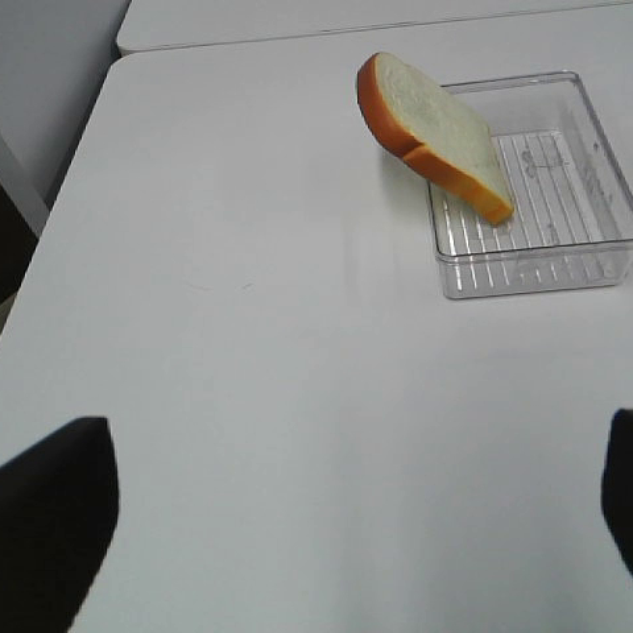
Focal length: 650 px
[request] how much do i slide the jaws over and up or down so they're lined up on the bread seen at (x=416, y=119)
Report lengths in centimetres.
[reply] Right 4.4 cm, then up 2.2 cm
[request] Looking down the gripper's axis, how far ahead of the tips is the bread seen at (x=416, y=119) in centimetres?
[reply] 35.2 cm
